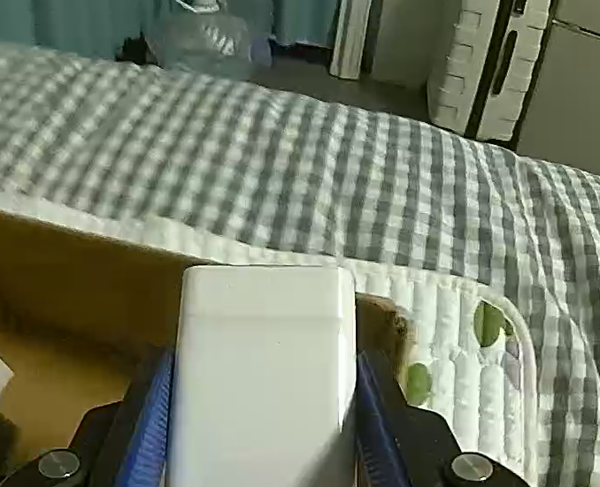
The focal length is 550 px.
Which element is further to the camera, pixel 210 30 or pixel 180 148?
pixel 210 30

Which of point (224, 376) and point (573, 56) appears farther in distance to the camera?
point (573, 56)

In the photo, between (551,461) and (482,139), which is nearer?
(551,461)

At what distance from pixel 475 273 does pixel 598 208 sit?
0.147 m

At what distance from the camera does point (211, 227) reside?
0.351 m

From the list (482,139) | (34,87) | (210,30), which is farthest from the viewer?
(482,139)

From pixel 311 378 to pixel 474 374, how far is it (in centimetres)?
21.3

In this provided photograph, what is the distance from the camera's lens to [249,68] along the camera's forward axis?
1518 millimetres

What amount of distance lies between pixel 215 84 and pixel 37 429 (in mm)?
327

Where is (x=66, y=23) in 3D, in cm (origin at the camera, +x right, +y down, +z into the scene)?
(-71.9, -68.3, 148.8)

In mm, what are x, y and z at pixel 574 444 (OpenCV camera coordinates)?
(149, 108, 253)

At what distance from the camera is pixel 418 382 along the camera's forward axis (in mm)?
289

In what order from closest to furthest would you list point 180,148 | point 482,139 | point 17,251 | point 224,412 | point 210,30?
1. point 224,412
2. point 17,251
3. point 180,148
4. point 210,30
5. point 482,139

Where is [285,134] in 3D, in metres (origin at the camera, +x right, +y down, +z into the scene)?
(-0.011, -0.083, 0.414)

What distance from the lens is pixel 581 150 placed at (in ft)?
5.261

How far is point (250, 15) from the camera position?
1.766 m

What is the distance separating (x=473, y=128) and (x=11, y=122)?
1.490 metres

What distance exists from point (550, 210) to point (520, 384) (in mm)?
157

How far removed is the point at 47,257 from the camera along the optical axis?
0.226 meters

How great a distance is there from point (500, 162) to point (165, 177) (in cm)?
27.3

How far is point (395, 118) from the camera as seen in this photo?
18.28 inches

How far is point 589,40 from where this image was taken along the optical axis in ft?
4.506

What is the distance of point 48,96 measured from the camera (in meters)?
0.432
